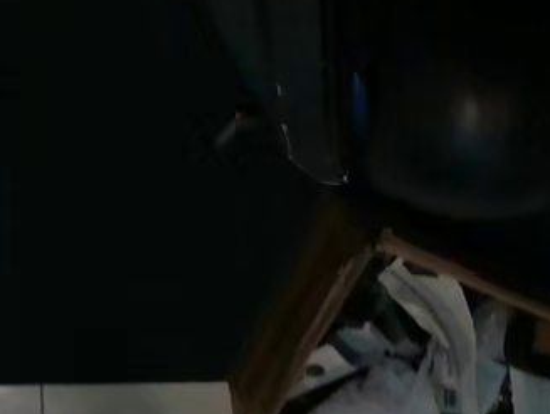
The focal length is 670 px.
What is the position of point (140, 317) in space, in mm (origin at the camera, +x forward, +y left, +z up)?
(748, 147, -123)

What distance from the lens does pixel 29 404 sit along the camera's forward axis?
2.532ft

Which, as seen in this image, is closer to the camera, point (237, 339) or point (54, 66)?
point (54, 66)

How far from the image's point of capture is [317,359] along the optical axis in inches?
27.32

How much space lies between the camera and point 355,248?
595 mm

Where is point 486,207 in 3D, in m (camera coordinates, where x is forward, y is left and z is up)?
(0.099, -0.032, 0.000)

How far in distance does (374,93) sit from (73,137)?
620mm

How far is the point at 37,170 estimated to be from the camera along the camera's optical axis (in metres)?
0.675

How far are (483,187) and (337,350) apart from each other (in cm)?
62.8

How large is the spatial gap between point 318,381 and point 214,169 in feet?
0.816

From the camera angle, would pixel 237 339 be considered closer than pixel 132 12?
No

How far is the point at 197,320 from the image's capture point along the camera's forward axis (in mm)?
757

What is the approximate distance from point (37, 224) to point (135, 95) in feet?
0.543

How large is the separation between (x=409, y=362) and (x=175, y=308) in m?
0.264

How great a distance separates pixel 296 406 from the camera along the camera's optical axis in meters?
0.720

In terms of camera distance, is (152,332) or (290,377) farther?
(152,332)

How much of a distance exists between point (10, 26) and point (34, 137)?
0.100 meters

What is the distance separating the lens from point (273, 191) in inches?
28.06

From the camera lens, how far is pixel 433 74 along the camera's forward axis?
80 mm

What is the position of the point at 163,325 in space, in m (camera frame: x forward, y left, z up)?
(0.755, 0.123, -0.134)

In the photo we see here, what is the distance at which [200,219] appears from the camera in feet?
2.342
